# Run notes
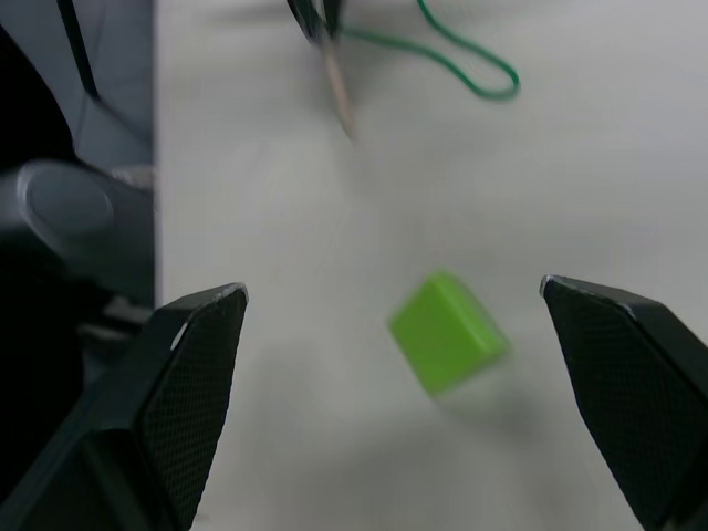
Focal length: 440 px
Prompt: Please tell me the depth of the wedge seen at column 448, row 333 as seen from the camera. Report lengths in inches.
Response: 5.2 inches

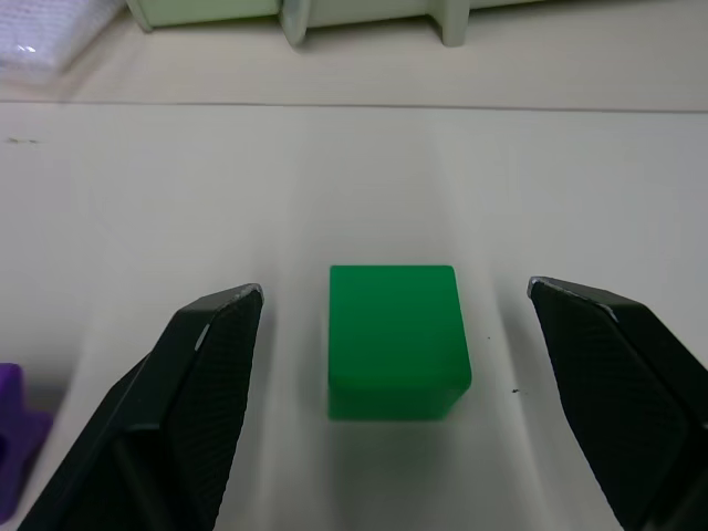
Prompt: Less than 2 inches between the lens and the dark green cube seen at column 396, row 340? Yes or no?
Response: No

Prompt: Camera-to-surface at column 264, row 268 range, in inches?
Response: 5.0 inches

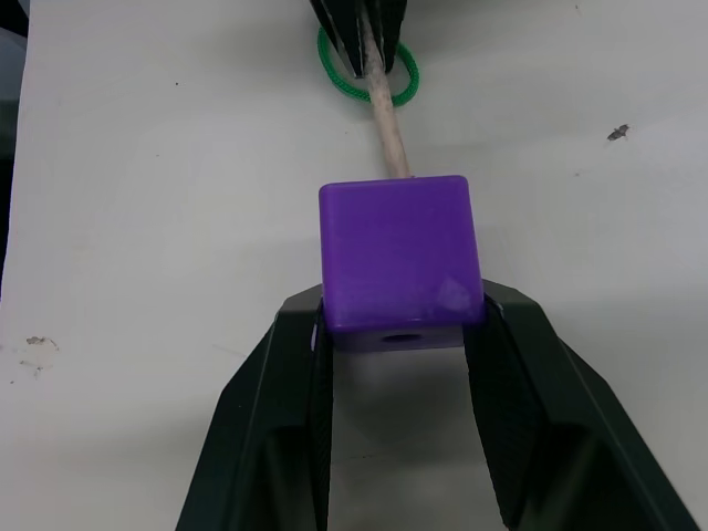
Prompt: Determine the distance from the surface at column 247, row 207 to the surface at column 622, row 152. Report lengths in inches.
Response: 4.0 inches

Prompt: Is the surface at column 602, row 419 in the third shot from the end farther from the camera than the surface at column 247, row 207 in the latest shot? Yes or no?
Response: No

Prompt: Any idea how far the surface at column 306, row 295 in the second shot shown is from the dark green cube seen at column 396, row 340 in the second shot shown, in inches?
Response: 1.6 inches

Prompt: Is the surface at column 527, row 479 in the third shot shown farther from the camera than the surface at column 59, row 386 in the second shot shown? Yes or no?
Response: No

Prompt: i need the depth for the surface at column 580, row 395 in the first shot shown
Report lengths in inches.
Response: 3.4 inches

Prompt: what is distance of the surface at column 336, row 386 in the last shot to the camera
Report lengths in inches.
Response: 3.8 inches

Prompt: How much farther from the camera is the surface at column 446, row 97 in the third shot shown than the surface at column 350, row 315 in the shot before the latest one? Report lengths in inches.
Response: 1.3 inches

